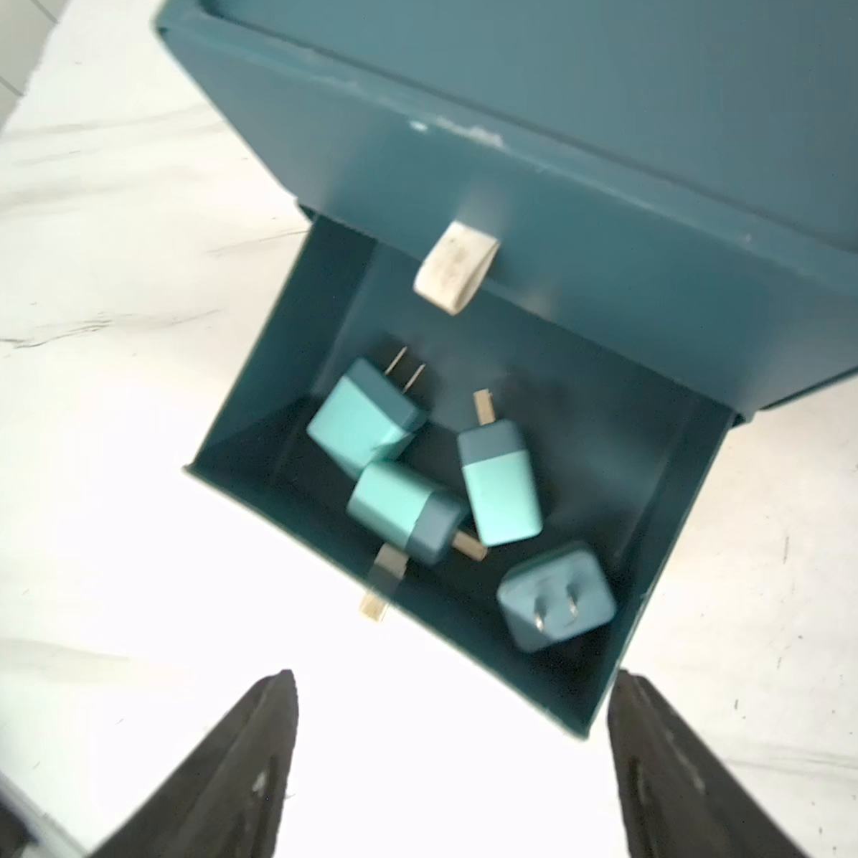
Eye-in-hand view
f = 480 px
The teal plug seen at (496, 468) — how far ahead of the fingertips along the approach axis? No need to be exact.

It's 13 centimeters.

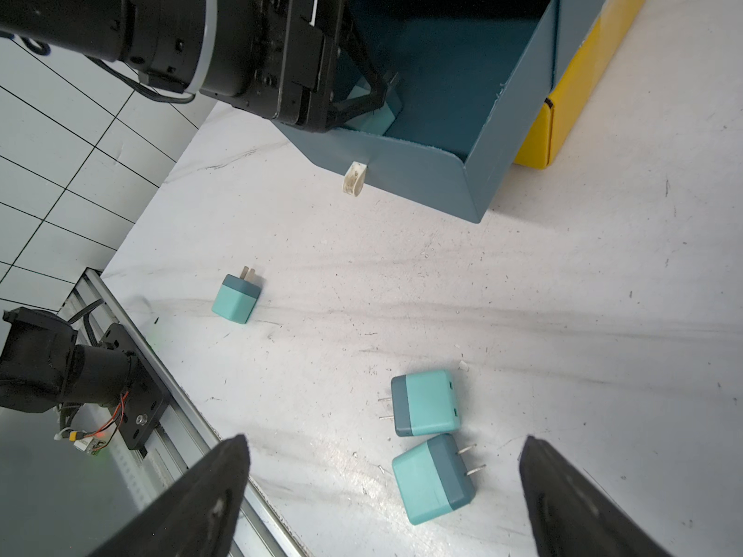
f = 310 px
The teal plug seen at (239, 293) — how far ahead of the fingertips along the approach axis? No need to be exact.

It's 25 centimeters.

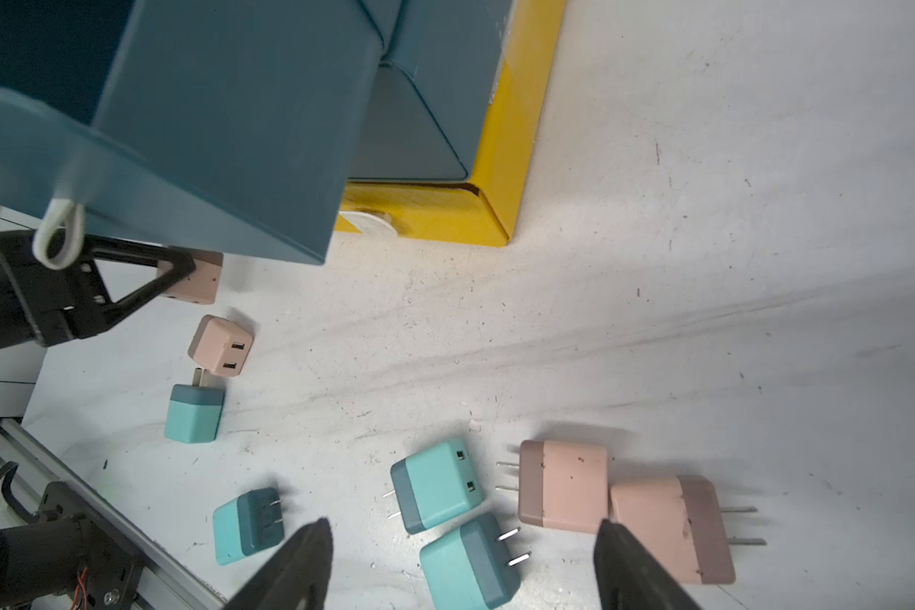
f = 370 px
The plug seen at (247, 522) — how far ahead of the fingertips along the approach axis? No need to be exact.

It's 13 centimeters.

